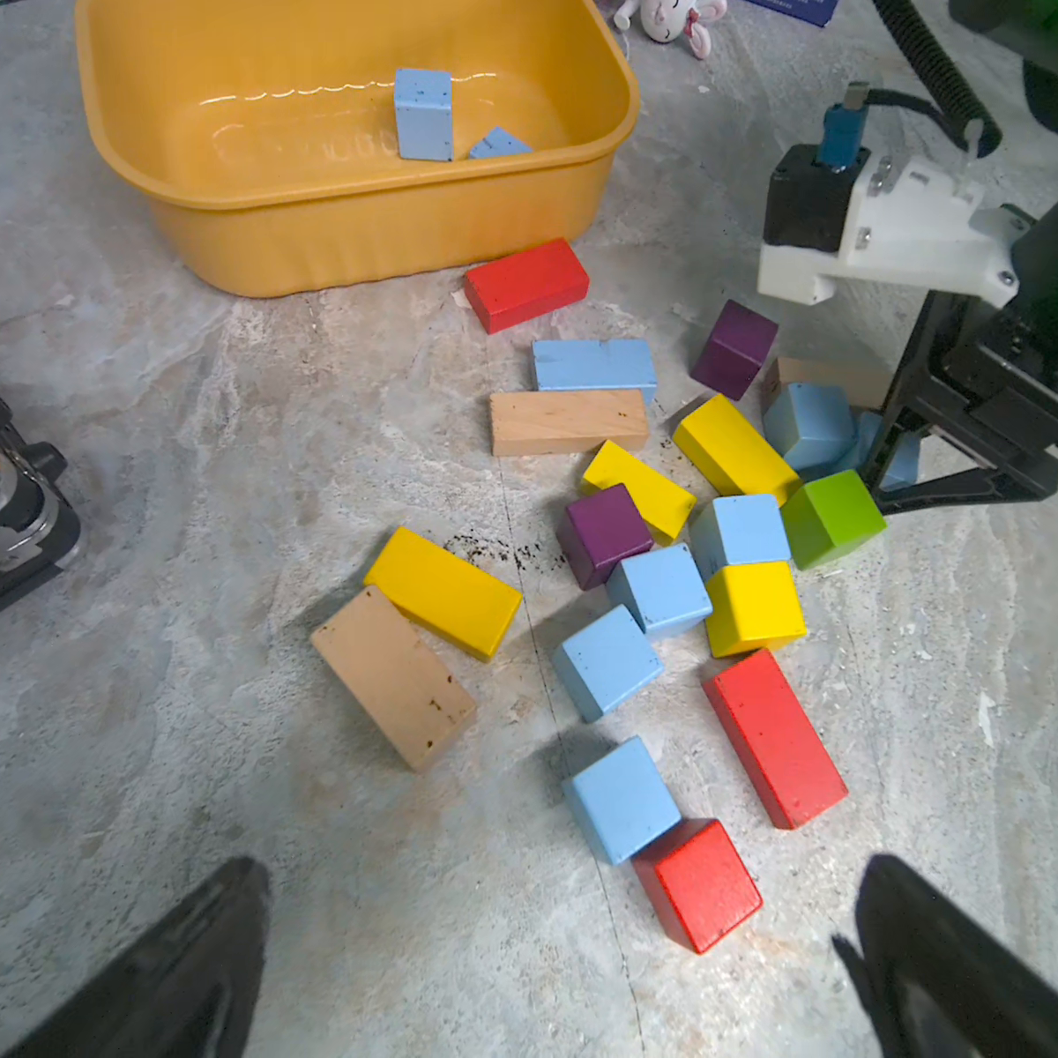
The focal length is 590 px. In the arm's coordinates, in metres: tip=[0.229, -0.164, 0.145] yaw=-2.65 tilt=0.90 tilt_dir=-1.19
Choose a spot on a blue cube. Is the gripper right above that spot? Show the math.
Blue cube: at (621, 800)
Where the gripper would land: (513, 844)
Offset right in the image ≈ 0.036 m
Offset up in the image ≈ 0.014 m
Image right, in the arm's axes = (cos(yaw), sin(yaw)) = (cos(-2.65), sin(-2.65)) = (-0.882, -0.472)
Image up, in the arm's axes = (-sin(yaw), cos(yaw)) = (0.472, -0.882)
Move = offset right × image right + offset up × image up = 0.036 × (-0.882, -0.472) + 0.014 × (0.472, -0.882) = (-0.025, -0.029) m
Target = tip + move = (0.229, -0.164) + (-0.025, -0.029) = (0.204, -0.193) m
Length of the move = √((-0.025)² + (-0.029)²) = 0.038 m
Lined up (within 0.02 m)? 0.038 ≥ 0.02, so no
